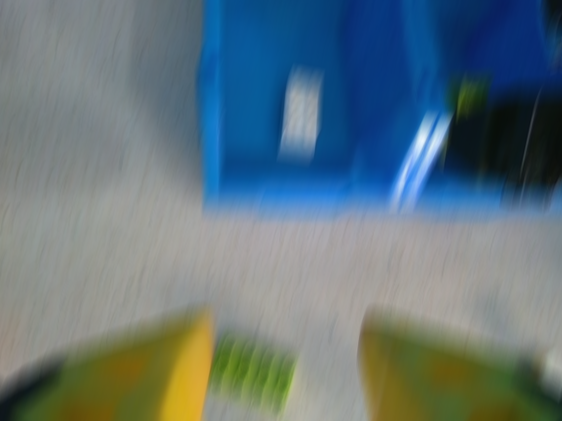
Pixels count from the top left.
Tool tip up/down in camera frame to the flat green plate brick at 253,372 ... down
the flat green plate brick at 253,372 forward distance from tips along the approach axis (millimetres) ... 107
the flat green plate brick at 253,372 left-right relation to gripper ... left
